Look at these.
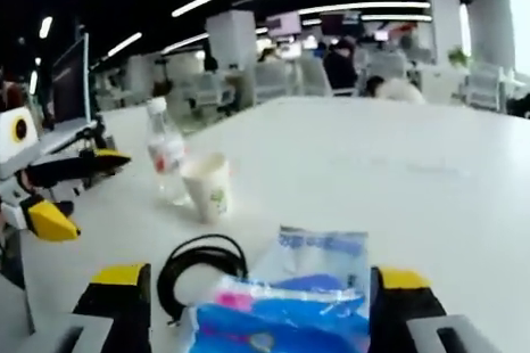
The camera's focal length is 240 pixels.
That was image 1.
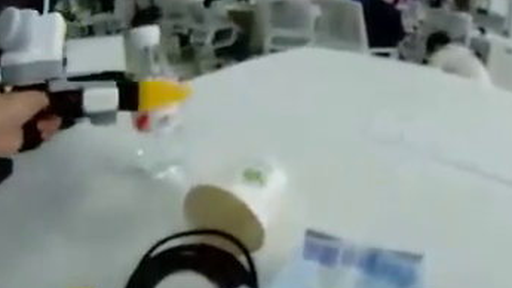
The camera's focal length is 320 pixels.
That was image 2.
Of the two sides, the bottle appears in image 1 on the left.
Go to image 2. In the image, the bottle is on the left.
